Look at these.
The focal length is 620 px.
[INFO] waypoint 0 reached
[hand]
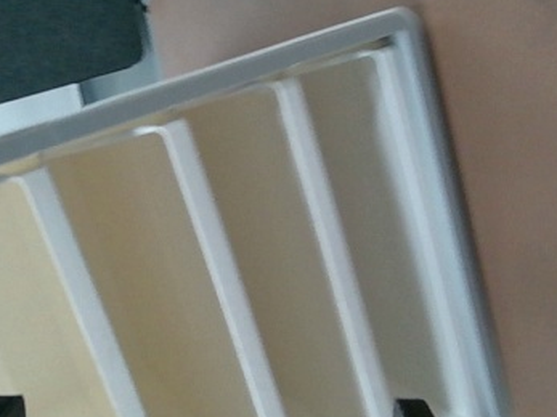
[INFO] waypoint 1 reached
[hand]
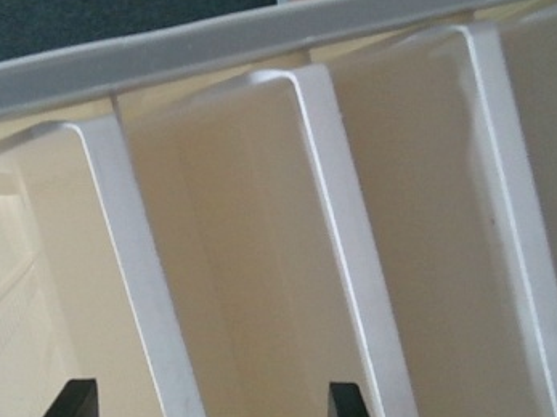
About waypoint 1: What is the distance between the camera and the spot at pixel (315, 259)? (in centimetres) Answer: Close to 21.9cm.
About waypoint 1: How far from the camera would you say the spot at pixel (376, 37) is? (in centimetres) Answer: Its depth is about 21.3cm.
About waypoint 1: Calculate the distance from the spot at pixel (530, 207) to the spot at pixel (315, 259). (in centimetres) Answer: Around 8.0cm.
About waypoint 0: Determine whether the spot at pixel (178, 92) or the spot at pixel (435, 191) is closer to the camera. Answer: The spot at pixel (178, 92) is in front.
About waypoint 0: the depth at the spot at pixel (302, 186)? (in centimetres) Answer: Maybe 34.6cm.
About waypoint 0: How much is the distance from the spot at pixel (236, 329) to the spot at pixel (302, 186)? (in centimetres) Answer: Close to 8.6cm.
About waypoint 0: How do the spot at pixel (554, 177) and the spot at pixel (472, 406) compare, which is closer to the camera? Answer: It's the spot at pixel (554, 177).
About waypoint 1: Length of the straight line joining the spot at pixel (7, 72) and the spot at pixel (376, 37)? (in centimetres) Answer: Roughly 11.9cm in a straight line.
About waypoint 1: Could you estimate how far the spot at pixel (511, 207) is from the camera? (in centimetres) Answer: 22.9cm from the camera.
